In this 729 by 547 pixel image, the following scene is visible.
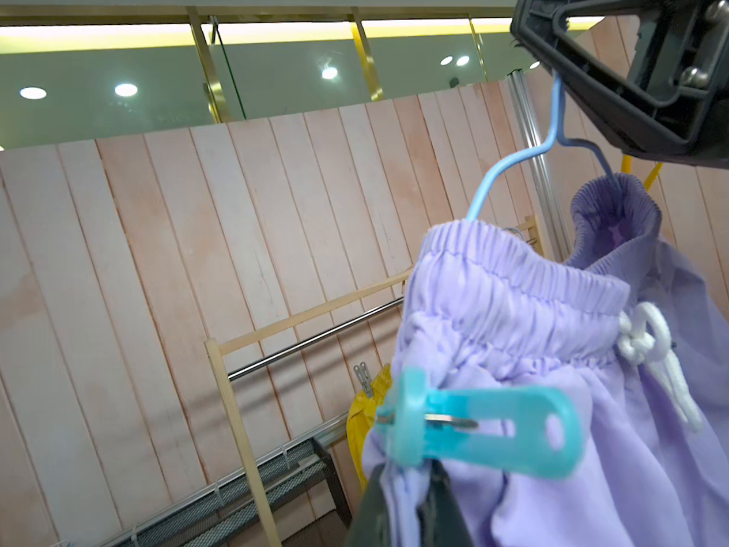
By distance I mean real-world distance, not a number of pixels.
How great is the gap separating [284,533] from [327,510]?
0.239ft

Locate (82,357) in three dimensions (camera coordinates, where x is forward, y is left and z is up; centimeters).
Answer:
(60.0, 39.2, -10.9)

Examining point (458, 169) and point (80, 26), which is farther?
point (80, 26)

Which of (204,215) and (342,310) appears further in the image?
(342,310)

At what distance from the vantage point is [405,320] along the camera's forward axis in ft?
0.411

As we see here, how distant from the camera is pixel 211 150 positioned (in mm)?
691

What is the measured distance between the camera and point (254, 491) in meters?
0.458

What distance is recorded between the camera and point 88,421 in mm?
599

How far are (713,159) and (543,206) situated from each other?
919 millimetres

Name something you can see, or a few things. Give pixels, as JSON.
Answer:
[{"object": "teal clothespin", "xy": [487, 434]}]

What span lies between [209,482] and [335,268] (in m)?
0.383

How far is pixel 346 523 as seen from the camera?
62.4cm

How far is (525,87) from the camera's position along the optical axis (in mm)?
920

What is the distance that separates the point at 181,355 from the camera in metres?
0.650

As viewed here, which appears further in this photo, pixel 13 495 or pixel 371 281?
pixel 371 281

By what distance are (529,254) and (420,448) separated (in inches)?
3.26

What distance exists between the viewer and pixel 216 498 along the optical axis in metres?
0.620

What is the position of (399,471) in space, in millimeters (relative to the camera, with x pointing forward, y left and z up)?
(84, -8, -40)
